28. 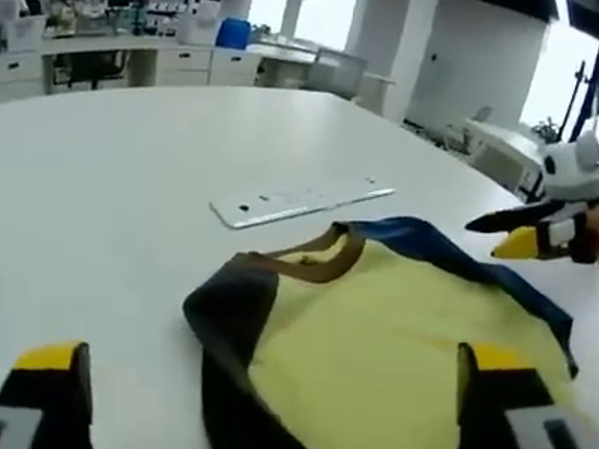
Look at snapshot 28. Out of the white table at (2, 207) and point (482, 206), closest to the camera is the white table at (2, 207).
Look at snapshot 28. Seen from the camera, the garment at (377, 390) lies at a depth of 194 millimetres.
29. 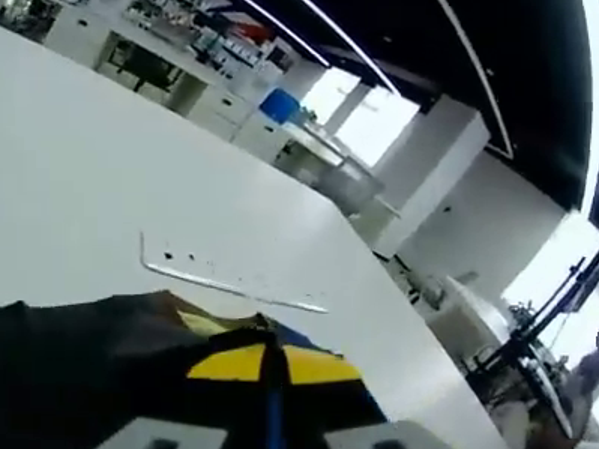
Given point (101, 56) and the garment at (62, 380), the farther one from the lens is point (101, 56).
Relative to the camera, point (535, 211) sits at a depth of 4021 millimetres.
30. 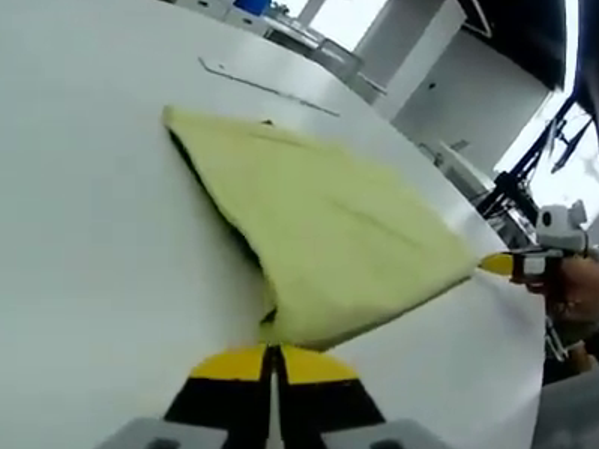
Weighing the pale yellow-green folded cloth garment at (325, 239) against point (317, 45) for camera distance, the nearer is the pale yellow-green folded cloth garment at (325, 239).
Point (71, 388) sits 76 millimetres from the camera.
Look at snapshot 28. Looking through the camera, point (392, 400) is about 189 millimetres away.
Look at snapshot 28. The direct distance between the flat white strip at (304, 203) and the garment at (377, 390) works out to 241 millimetres.
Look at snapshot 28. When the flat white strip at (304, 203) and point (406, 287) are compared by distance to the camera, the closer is point (406, 287).
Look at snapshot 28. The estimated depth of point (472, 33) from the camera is 3900 millimetres.
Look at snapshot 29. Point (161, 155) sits 527 millimetres from the camera.
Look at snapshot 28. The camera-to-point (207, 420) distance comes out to 150 millimetres.
